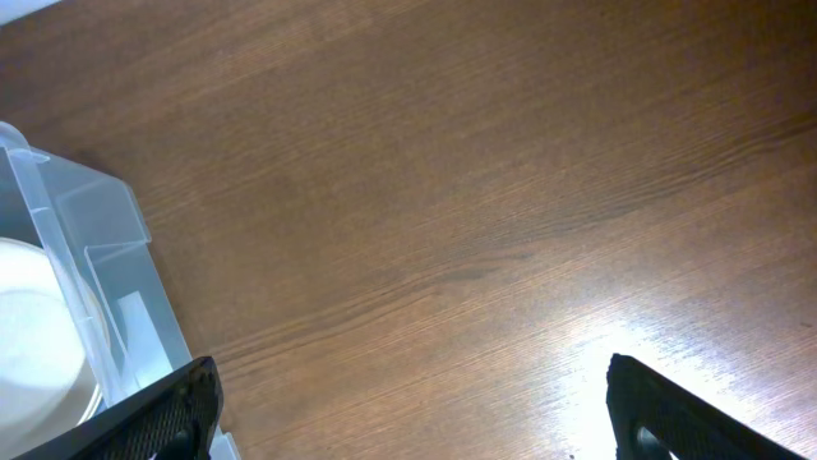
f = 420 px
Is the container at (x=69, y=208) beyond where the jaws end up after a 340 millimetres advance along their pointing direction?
nope
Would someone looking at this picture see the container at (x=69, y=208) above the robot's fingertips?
yep
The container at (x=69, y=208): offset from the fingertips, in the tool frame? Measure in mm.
left 252 millimetres, down 43 millimetres, forward 211 millimetres
